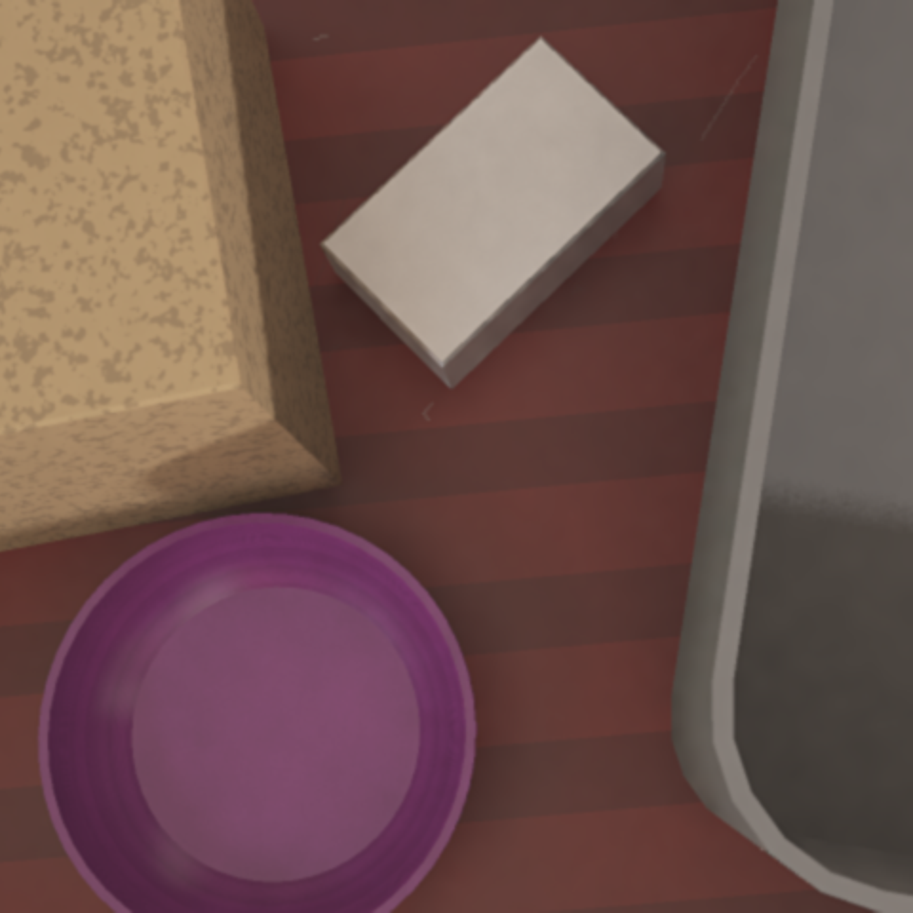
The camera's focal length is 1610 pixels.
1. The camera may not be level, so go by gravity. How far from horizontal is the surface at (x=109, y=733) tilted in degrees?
about 41 deg
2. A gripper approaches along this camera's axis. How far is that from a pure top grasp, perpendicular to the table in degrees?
about 11 deg
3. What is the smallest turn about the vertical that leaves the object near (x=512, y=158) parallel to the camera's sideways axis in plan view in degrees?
about 44 deg
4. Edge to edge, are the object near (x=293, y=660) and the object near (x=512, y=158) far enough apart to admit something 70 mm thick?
no
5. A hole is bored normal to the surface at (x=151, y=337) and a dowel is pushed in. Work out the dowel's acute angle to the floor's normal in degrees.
about 0 deg
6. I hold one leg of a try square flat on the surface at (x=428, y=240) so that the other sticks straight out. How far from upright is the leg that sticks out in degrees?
about 0 deg
